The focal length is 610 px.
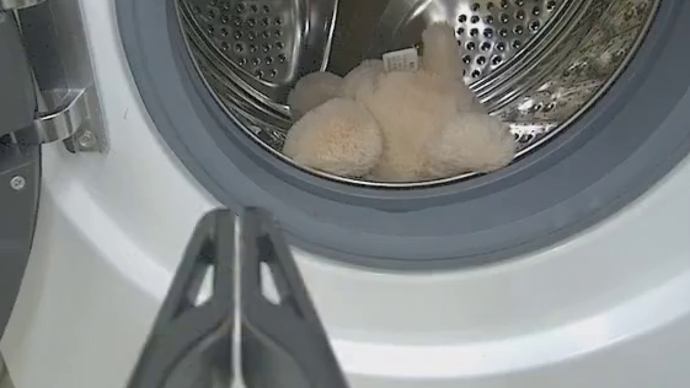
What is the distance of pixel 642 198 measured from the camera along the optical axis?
393mm

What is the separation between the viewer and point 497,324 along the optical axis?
0.443 metres

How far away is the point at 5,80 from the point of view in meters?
0.276

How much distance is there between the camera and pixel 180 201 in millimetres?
386

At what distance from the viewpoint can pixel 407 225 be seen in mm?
427

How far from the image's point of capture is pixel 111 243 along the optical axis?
386 mm

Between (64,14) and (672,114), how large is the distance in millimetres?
340

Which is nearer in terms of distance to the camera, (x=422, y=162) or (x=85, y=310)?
(x=85, y=310)

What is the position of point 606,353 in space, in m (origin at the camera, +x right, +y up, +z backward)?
(0.170, -0.106, -0.430)

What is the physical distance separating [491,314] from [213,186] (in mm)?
212

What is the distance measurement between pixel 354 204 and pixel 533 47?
370mm

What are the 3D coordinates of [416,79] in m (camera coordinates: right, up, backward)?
(0.056, 0.095, -0.517)

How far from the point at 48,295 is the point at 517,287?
0.322m

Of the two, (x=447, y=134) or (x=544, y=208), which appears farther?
(x=447, y=134)

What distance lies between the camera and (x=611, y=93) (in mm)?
422

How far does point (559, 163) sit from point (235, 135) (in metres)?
0.222

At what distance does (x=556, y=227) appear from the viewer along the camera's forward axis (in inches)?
15.61

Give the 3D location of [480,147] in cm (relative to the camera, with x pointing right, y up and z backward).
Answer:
(9.7, 3.4, -47.1)

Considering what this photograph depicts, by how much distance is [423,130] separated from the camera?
50.5 cm

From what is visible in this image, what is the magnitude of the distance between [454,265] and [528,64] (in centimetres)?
39.1
